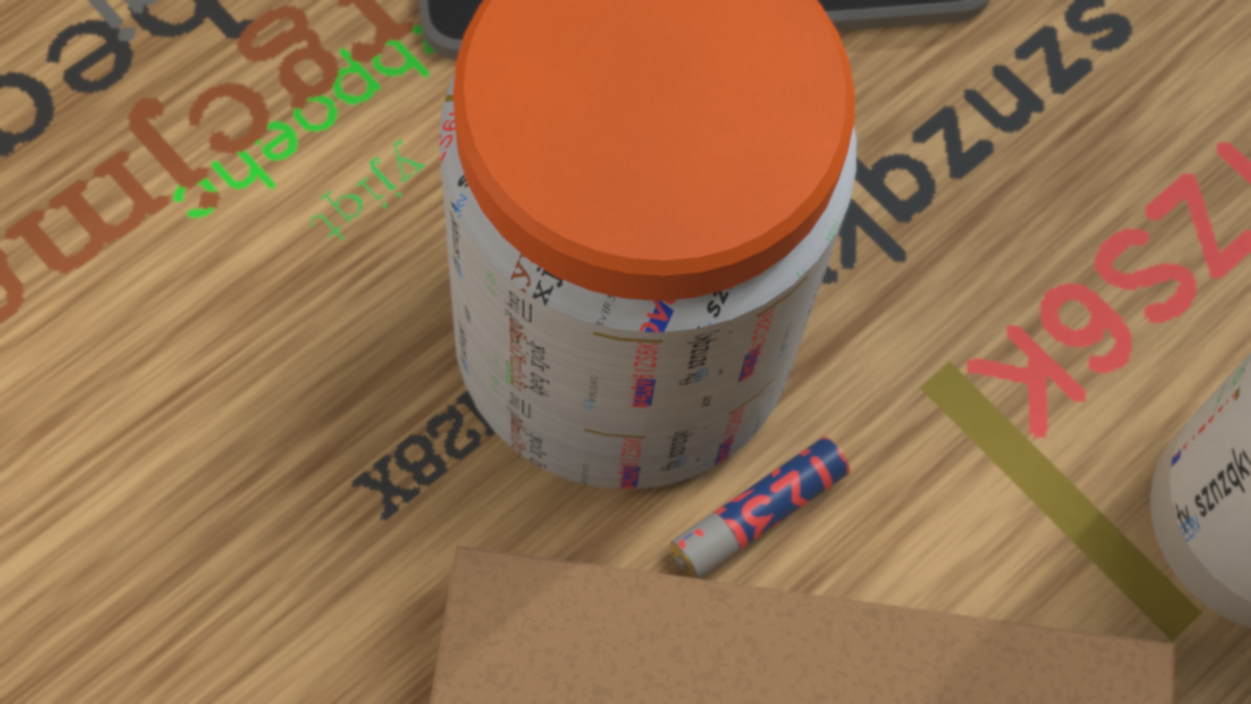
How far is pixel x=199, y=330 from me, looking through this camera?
45.4 cm.
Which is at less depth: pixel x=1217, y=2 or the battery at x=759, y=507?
The battery at x=759, y=507.
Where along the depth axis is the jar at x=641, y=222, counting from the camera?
34.0 cm.
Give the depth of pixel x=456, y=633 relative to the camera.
39.8 cm.
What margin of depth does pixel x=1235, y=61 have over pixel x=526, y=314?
13.2 cm.
